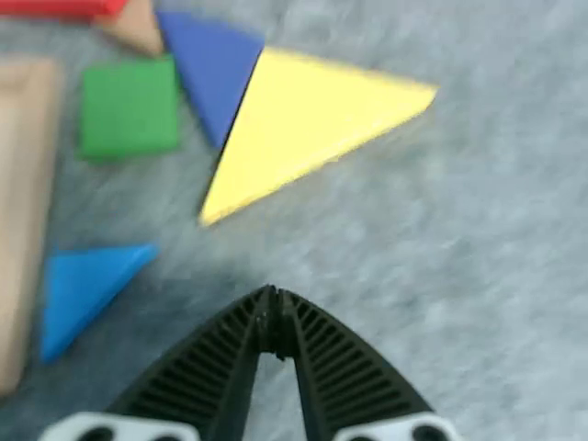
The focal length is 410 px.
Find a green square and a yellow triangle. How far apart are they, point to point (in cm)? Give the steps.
Green square: pixel (129, 106), depth ≈ 15.7 cm
Yellow triangle: pixel (303, 138), depth ≈ 15.5 cm
Gap across the image ≈ 6.7 cm
Depth gap = 15.7 − 15.5 = 0.2 cm
Distance = √(gap across the image² + depth gap²) = √(6.7² + 0.2²) = 6.7 cm
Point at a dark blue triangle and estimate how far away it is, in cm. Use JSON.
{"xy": [214, 69], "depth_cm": 16.1}
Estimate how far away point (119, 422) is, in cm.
7.2
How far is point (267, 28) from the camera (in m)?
0.176
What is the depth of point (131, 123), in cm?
15.6
